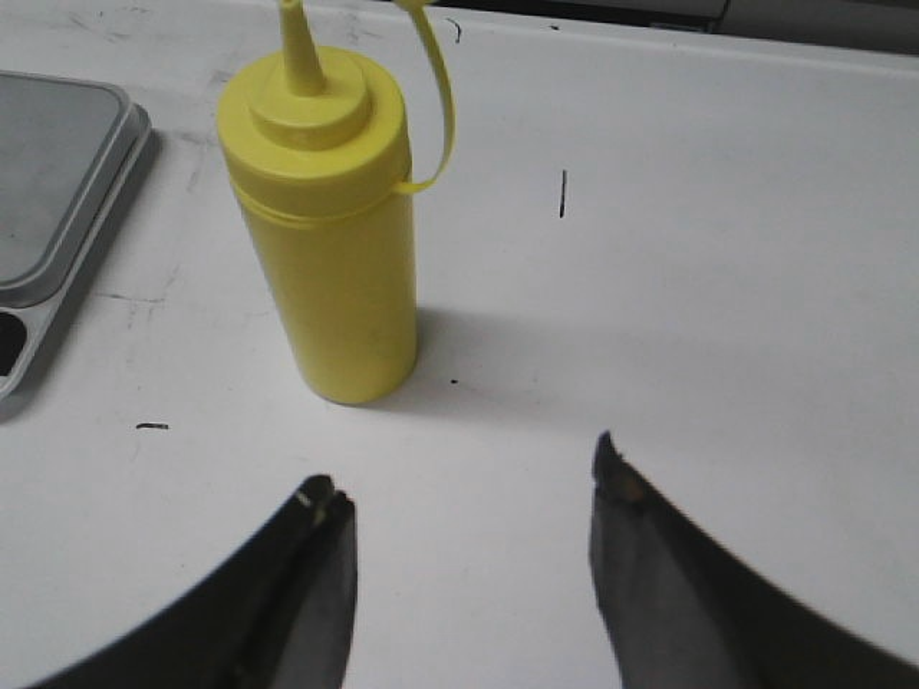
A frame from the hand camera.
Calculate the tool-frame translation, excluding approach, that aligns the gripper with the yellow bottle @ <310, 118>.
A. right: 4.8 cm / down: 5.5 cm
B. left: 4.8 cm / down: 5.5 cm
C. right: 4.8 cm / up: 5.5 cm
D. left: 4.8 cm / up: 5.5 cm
D
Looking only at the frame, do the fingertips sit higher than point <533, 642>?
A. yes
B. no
A
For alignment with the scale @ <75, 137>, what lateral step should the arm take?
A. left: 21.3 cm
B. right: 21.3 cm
A
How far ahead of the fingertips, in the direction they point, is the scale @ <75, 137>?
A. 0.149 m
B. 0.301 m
B
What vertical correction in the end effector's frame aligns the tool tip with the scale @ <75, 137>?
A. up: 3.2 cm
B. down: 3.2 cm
A
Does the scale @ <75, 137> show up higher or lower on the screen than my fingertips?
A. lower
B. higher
B
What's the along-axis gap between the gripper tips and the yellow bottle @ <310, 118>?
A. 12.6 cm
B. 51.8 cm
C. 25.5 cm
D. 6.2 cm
A
